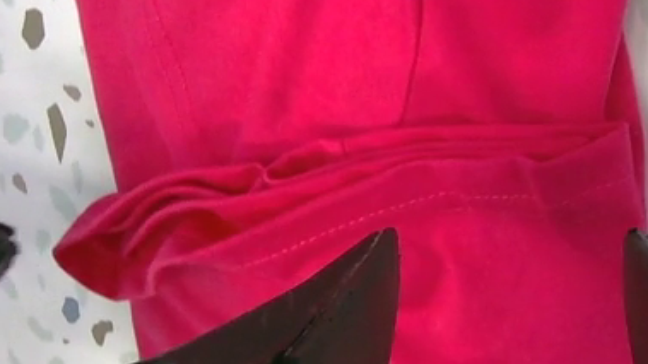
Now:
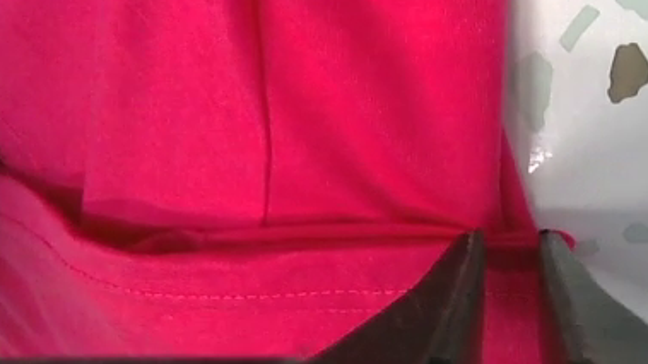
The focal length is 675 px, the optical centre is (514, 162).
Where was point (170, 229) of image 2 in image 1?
[324, 127]
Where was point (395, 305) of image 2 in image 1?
on the gripper
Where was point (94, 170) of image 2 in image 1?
[263, 74]
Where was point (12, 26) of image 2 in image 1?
out of view
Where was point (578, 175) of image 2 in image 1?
out of view
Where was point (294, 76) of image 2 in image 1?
out of view
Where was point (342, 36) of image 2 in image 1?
out of view
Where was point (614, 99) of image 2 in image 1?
out of view
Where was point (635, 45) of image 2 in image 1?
out of view
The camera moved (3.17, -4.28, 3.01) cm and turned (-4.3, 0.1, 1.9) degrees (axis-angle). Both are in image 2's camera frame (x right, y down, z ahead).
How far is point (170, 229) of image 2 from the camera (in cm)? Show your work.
In image 1: (324, 127)
Lens distortion: small
With the camera's turn undone = (324, 127) rotated by (4.3, -0.1, -1.9) degrees = (320, 82)
Parallax in x = 320 - 170 = 150 px
Pixels from centre = 320 - 514 = -194 px
Depth = (focal length * move right - pixels from centre * move ahead) / parallax = (675 * 3.17 - (-194) * 3.01) / 150 = (2139.75 - (-583.94)) / 150 = 2723.69 / 150 = 18.2 cm
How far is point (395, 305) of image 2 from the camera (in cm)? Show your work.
In image 1: it moves with the camera, so can't triangulate
Depth ~ 9.8 cm
